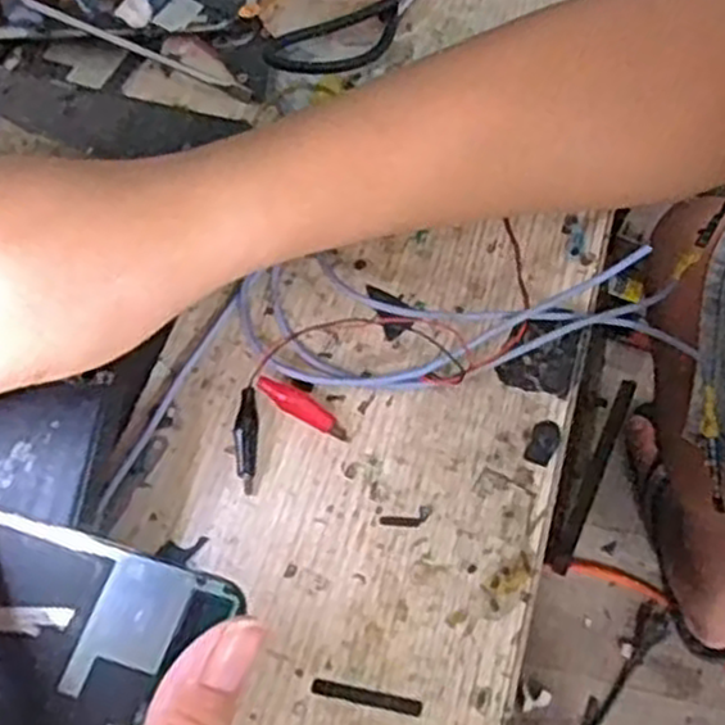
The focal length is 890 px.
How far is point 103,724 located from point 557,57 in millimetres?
253

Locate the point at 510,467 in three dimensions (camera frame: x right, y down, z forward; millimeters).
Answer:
(56, 36, 336)

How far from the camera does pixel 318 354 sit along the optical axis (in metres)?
0.36

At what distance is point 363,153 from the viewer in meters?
0.30

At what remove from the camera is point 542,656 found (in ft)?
3.34

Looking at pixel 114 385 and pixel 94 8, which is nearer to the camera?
pixel 114 385

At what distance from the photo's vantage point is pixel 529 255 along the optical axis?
358mm

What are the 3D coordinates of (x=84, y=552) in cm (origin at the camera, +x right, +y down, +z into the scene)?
(-8.1, 5.3, 31.1)

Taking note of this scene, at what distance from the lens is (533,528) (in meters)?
0.33

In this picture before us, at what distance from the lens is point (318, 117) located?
1.001ft

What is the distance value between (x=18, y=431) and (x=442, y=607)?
0.501 ft

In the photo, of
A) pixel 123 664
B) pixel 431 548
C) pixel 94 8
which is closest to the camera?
pixel 123 664

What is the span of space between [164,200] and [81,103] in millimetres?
132

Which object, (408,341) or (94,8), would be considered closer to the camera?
(408,341)

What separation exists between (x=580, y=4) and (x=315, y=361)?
0.571 feet

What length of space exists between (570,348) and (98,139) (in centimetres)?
21.3

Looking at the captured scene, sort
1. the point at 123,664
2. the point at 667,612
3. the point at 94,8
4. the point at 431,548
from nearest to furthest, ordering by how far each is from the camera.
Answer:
the point at 123,664, the point at 431,548, the point at 94,8, the point at 667,612

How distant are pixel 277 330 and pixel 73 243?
10.2cm

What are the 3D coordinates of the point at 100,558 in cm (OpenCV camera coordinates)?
(-7.6, 5.5, 31.0)

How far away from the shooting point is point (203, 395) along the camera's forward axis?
366 millimetres

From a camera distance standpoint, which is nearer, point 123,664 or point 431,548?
point 123,664

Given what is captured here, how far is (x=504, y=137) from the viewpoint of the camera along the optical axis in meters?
0.30

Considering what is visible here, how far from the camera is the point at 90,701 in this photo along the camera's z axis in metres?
0.30
